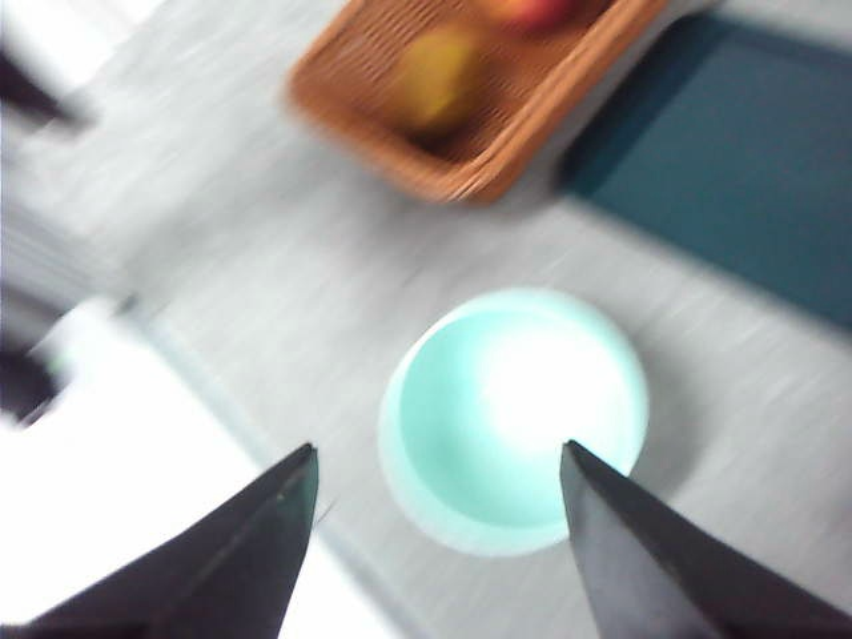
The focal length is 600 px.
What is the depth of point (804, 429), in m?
0.280
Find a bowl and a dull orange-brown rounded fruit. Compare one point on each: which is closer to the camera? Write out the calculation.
Bowl: pixel (513, 420), depth ≈ 33.1 cm
Dull orange-brown rounded fruit: pixel (439, 79), depth ≈ 37.9 cm
Depths: 33.1 < 37.9
Closer: bowl
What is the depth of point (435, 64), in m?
0.381
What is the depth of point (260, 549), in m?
0.092
